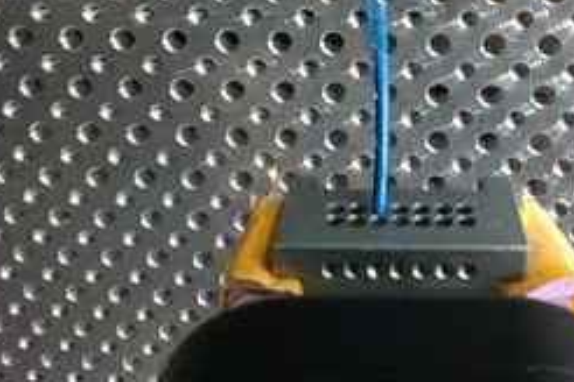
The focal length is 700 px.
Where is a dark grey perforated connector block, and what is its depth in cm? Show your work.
Location: (446, 245)
Endpoints: (276, 237), (526, 237)
Apparent span = 526 - 276 = 250 px
Physical span ≈ 3.9 cm
Distance from the camera = focal length * physical span / apparent span = 700 * 3.9 / 250 = 10.9 cm
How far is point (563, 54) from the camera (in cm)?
26.0
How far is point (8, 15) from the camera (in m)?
0.267
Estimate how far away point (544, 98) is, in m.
0.272
